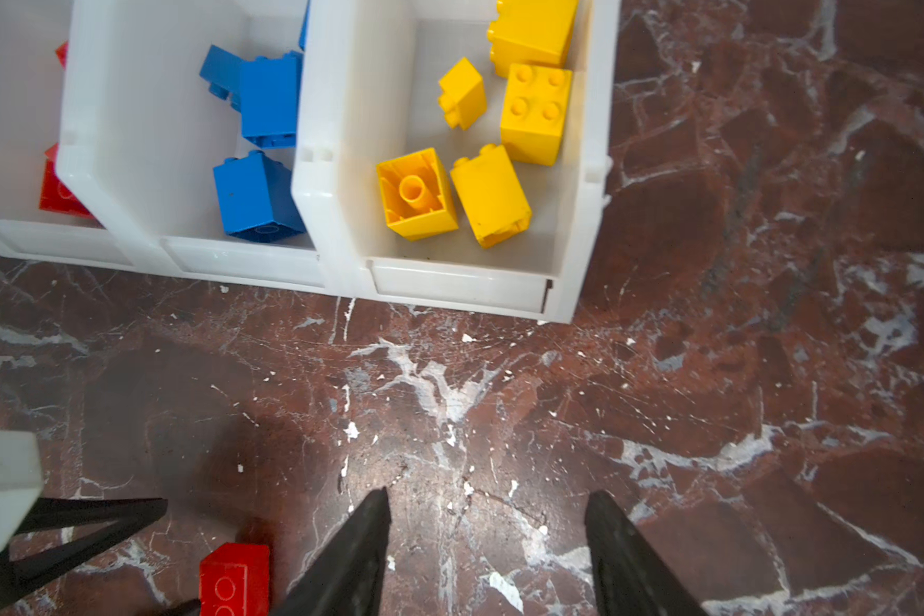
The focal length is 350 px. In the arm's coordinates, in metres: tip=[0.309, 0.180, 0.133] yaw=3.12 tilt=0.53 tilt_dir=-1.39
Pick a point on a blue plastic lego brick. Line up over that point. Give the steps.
Blue plastic lego brick: pixel (271, 76)
Spot straight below the gripper: (511, 403)
Gap right in the picture: about -0.126 m
Gap up in the picture: about 0.167 m
Picture right, in the arm's axes = (cos(yaw), sin(yaw)) = (cos(3.12), sin(3.12)) = (-1.000, 0.022)
Picture up, in the arm's axes = (-sin(yaw), cos(yaw)) = (-0.022, -1.000)
Move = gap right * picture right + gap up * picture up = -0.126 * (-1.000, 0.022) + 0.167 * (-0.022, -1.000) = (0.122, -0.170) m
New position = tip + move = (0.309, 0.180) + (0.122, -0.170) = (0.431, 0.010) m
Length of the move = sqrt(0.122^2 + (-0.170)^2) = 0.209 m
Lined up to begin with (within 0.02 m)? 0.209 >= 0.02, so no
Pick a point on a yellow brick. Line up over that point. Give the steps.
Yellow brick: pixel (497, 209)
Spot straight below the gripper: (511, 403)
Gap right in the picture: about -0.006 m
Gap up in the picture: about 0.102 m
Picture right, in the arm's axes = (cos(yaw), sin(yaw)) = (cos(3.12), sin(3.12)) = (-1.000, 0.022)
Picture up, in the arm's axes = (-sin(yaw), cos(yaw)) = (-0.022, -1.000)
Move = gap right * picture right + gap up * picture up = -0.006 * (-1.000, 0.022) + 0.102 * (-0.022, -1.000) = (0.004, -0.102) m
New position = tip + move = (0.309, 0.180) + (0.004, -0.102) = (0.313, 0.078) m
Length of the move = sqrt(0.004^2 + (-0.102)^2) = 0.102 m
Lined up to begin with (within 0.02 m)? 0.102 >= 0.02, so no
